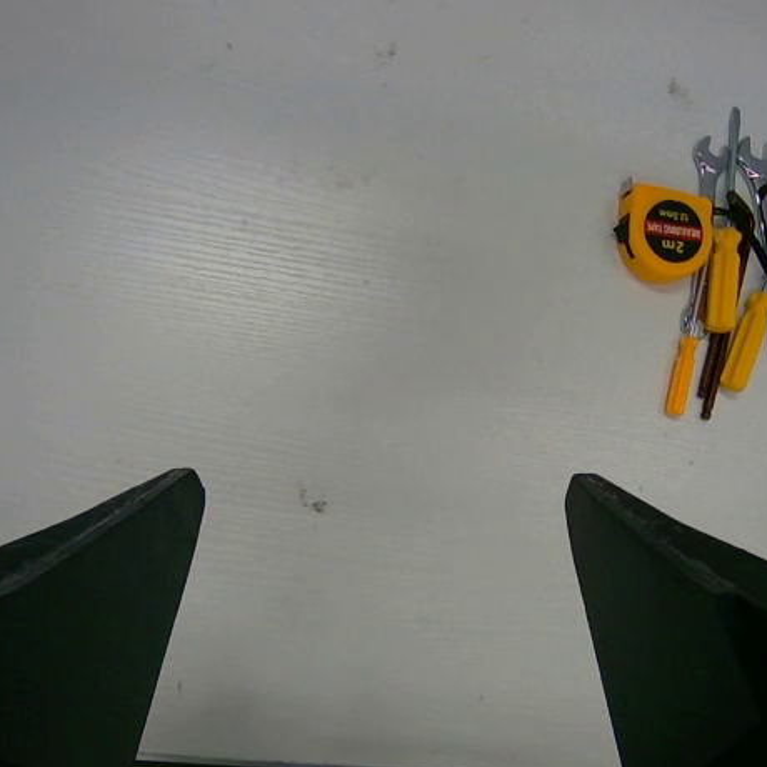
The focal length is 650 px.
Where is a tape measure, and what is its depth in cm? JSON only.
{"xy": [664, 232], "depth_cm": 39.1}
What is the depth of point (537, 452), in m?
0.386
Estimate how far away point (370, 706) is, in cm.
35.7
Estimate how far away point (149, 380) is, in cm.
34.8
